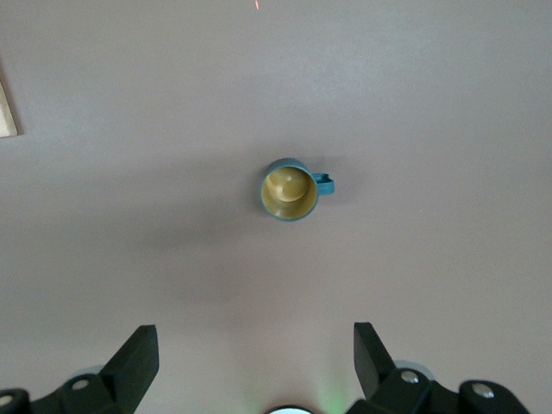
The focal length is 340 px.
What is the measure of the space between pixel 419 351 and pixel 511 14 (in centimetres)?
58.3

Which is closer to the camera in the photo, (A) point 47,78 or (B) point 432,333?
(A) point 47,78

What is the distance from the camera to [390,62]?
0.496 m

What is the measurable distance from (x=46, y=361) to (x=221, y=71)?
26.30 inches

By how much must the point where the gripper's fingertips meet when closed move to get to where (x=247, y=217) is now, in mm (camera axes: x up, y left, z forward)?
(44, 41, 409)

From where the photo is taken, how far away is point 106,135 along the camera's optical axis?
0.538 meters

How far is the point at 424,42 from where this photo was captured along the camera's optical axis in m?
0.487

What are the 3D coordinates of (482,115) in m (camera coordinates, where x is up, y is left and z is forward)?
(0.145, -0.318, 0.514)

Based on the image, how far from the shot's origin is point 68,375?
0.679m

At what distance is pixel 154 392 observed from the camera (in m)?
0.688

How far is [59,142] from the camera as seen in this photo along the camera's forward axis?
542mm

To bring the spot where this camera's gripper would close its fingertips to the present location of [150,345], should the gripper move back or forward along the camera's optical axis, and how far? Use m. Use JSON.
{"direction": "back", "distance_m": 0.022}

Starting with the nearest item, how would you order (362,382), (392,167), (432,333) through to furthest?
(362,382)
(392,167)
(432,333)

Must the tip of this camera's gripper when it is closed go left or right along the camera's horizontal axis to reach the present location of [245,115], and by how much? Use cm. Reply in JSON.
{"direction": "left", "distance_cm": 4.1}

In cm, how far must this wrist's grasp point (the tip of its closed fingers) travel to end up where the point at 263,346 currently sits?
52.8

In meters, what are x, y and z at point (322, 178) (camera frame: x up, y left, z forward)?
(0.046, -0.068, 0.519)

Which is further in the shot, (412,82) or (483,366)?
(483,366)

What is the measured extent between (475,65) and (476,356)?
530mm

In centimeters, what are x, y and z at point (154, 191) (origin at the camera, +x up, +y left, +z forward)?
(2.8, 20.8, 56.3)

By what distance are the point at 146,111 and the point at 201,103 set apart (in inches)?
3.53

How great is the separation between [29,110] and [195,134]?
0.268m

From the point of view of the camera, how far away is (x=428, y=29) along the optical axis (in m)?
0.482

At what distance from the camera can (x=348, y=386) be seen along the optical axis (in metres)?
0.671

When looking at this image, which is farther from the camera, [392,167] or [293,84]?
[392,167]

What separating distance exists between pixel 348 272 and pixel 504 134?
33.6 centimetres

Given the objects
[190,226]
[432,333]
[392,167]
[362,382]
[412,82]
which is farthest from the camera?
[432,333]

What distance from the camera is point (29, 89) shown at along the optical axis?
1.704ft
